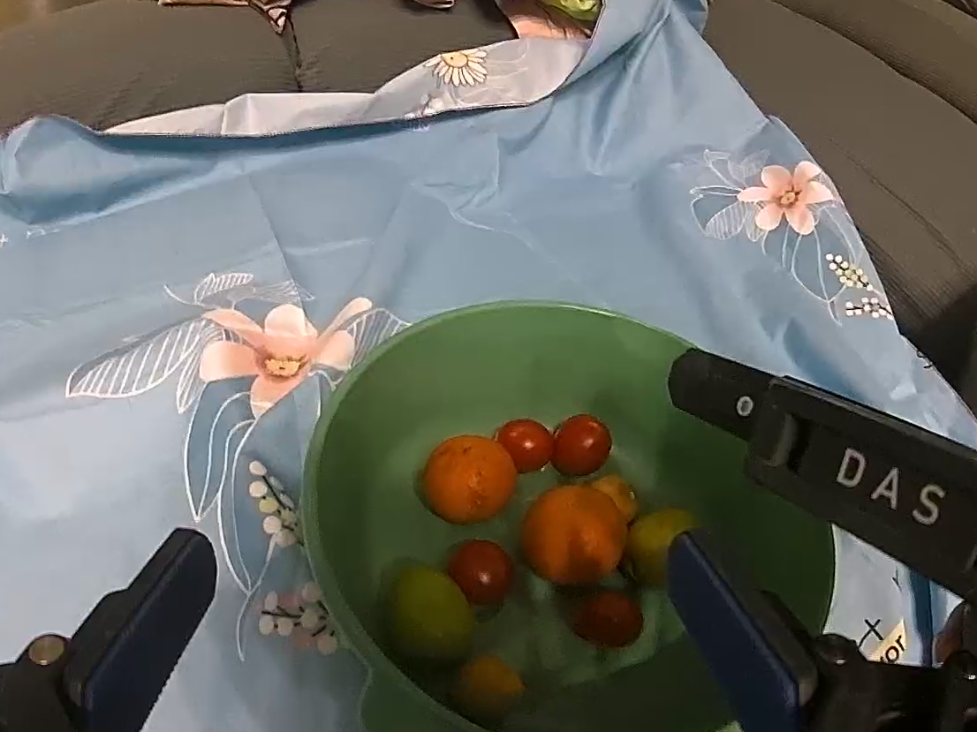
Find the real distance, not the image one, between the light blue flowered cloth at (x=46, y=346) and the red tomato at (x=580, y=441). about 33 cm
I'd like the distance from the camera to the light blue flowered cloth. about 29 cm
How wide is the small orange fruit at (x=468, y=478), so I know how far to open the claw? about 4 cm
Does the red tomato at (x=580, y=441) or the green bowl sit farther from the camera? the red tomato
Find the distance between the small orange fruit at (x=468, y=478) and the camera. about 23 cm
